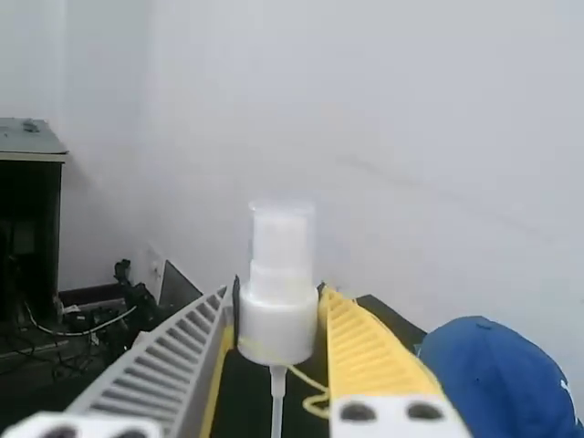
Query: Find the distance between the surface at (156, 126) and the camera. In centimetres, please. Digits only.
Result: 139
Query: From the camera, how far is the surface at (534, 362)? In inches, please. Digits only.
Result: 16
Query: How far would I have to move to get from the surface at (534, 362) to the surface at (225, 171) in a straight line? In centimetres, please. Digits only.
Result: 84
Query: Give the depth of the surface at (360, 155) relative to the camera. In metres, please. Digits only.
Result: 0.76
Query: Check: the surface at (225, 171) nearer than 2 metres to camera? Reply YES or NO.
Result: YES
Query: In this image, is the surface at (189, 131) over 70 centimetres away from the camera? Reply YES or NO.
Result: YES
